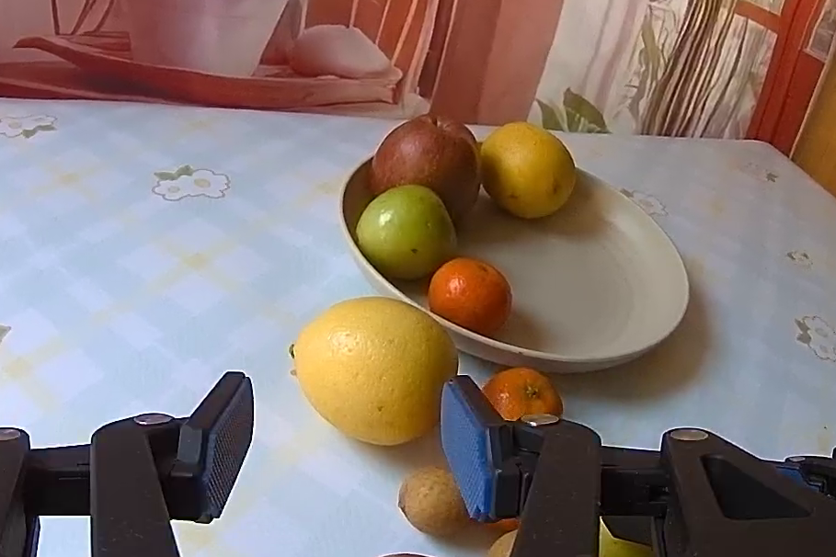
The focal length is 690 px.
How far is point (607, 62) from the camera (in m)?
0.65
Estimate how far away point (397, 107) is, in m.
0.63
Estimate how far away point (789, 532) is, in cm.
6.1
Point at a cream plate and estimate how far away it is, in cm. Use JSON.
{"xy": [599, 283], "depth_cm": 36.7}
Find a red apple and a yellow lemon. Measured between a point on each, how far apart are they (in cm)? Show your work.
Red apple: pixel (430, 150), depth ≈ 35.4 cm
Yellow lemon: pixel (374, 361), depth ≈ 23.6 cm
Gap in the image plane ≈ 9.3 cm
Depth gap = 35.4 - 23.6 = 11.8 cm
Total distance = sqrt(gap in the image plane^2 + depth gap^2) = sqrt(9.3^2 + 11.8^2) = 15.0 cm
